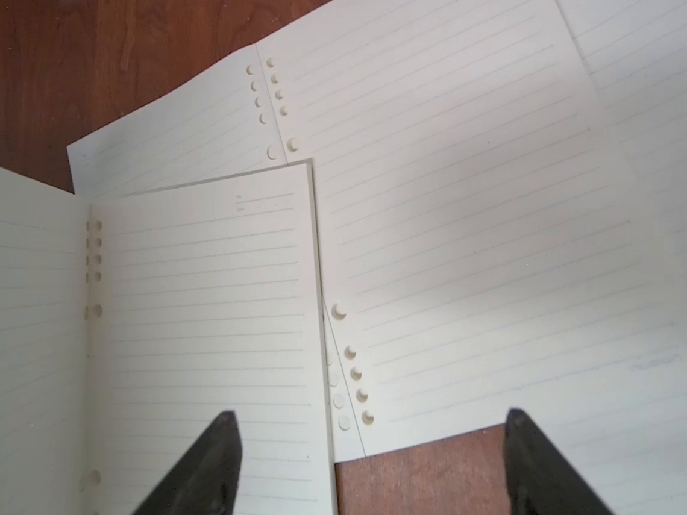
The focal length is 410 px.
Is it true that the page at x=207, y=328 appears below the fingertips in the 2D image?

no

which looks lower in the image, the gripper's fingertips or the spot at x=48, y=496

the spot at x=48, y=496

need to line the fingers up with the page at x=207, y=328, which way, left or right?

left

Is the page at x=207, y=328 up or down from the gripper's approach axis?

down

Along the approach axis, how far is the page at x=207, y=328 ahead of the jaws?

0.105 m

